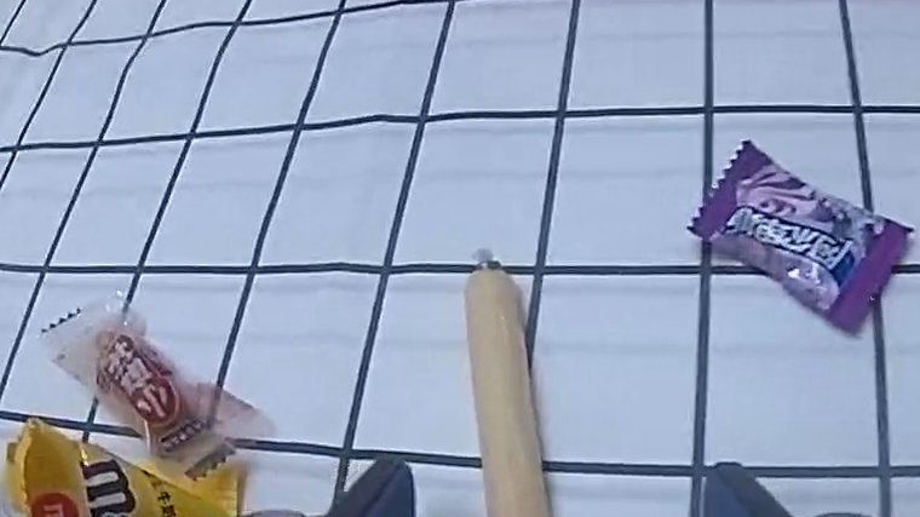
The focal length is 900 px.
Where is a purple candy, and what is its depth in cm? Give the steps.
Position in the image: (833, 251)
Endpoints: (718, 183), (884, 283)
Size in pixels = √((884 - 718)² + (283 - 183)²) = 194 px
Real size ≈ 4.3 cm
Distance from the camera = focal length × real size / size in pixels = 900 × 4.3 / 194 = 19.9 cm
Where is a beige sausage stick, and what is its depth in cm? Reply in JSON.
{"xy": [496, 339], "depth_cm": 18.8}
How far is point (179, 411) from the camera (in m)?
0.19
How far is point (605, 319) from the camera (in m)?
0.20
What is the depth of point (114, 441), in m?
0.20
